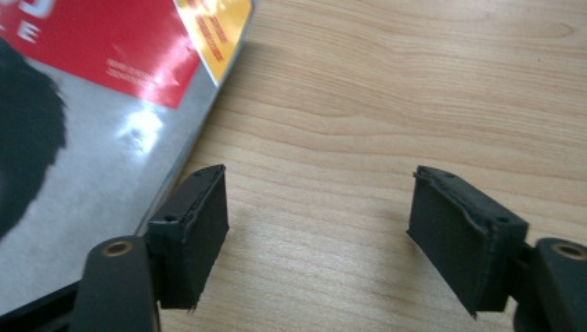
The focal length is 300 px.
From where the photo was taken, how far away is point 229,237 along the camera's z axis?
109 mm

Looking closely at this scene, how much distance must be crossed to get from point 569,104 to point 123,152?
0.196m

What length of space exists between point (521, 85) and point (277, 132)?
121 millimetres

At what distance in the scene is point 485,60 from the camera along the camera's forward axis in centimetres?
15.3

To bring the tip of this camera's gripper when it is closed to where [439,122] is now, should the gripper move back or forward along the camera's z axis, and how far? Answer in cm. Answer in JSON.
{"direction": "forward", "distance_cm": 2.2}

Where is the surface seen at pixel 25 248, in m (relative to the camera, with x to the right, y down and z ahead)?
(-0.089, 0.027, 0.099)

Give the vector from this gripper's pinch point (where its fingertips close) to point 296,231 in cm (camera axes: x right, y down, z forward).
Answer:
(-0.7, 1.8, -0.2)

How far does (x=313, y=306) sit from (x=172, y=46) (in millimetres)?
116

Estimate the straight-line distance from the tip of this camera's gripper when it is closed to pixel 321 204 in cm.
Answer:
0.9

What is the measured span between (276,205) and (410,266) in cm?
5.3

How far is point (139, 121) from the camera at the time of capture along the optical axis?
120mm

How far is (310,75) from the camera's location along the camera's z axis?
0.147 meters

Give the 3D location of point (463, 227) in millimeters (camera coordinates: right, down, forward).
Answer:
(40, 14, 70)

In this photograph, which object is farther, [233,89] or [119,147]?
[233,89]

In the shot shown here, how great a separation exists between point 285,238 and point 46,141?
97 millimetres

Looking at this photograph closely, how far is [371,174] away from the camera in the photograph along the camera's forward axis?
12.2 cm

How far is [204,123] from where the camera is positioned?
13.4 centimetres

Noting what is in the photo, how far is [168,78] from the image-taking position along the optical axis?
0.124 m

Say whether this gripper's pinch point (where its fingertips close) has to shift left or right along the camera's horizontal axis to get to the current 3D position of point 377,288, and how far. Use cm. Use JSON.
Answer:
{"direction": "right", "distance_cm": 2.0}

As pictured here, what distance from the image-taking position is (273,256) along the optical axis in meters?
0.106

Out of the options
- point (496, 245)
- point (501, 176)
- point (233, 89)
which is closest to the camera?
point (496, 245)

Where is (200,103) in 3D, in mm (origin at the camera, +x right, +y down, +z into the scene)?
(-38, -26, 124)

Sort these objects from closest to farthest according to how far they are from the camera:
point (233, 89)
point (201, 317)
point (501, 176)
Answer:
point (201, 317), point (501, 176), point (233, 89)

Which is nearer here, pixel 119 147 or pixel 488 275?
pixel 488 275

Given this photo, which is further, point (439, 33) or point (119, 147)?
point (439, 33)

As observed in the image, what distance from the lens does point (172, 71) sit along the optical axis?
0.410ft

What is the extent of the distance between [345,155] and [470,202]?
0.060 m
